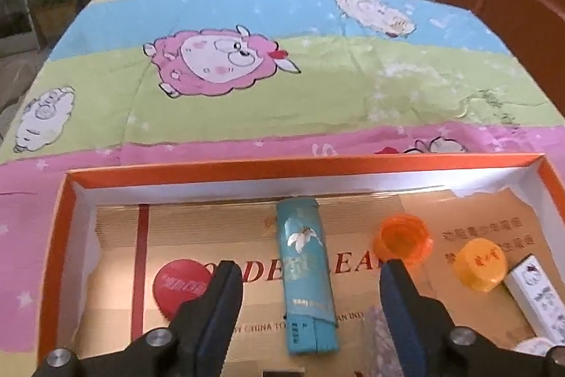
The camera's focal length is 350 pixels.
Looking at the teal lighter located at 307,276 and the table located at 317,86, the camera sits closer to the teal lighter.
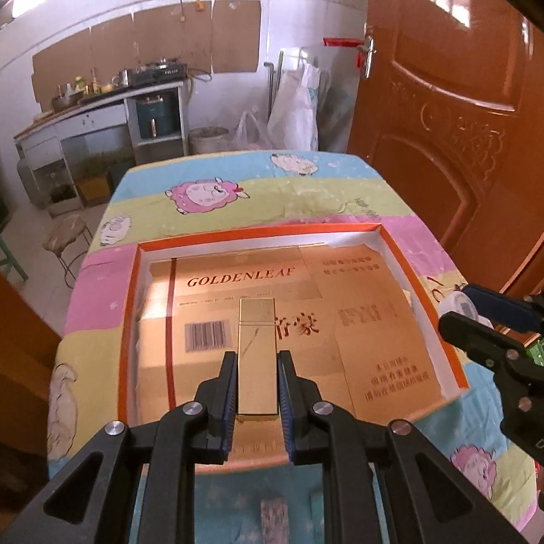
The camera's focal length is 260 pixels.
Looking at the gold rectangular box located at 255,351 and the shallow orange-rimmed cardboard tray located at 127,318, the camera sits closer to the gold rectangular box.
